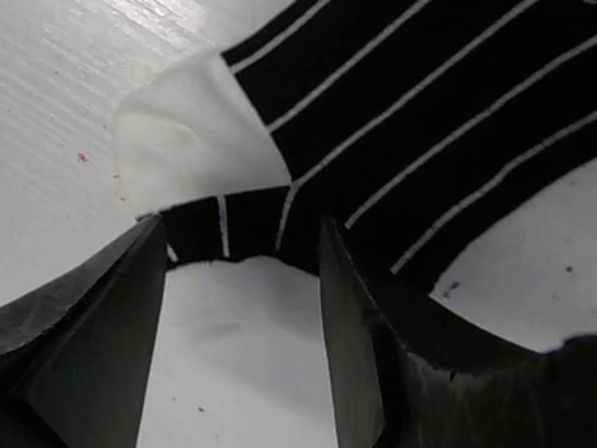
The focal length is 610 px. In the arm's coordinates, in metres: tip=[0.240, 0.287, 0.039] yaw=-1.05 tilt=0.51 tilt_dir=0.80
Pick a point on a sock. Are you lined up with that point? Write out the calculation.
Sock: pixel (545, 2)
Spot straight below the gripper: (258, 189)
Gap right in the picture ~ 0.069 m
Gap up in the picture ~ 0.052 m
Picture right, in the arm's axes = (cos(yaw), sin(yaw)) = (cos(-1.05), sin(-1.05)) = (0.498, -0.867)
Picture up, in the arm's axes = (-sin(yaw), cos(yaw)) = (0.867, 0.498)
Move = gap right * picture right + gap up * picture up = 0.069 * (0.498, -0.867) + 0.052 * (0.867, 0.498) = (0.079, -0.034) m
Goal = tip + move = (0.240, 0.287) + (0.079, -0.034) = (0.319, 0.253) m
Length of the move = sqrt(0.079**2 + (-0.034)**2) = 0.086 m
Lined up (within 0.02 m)? 0.086 >= 0.02, so no
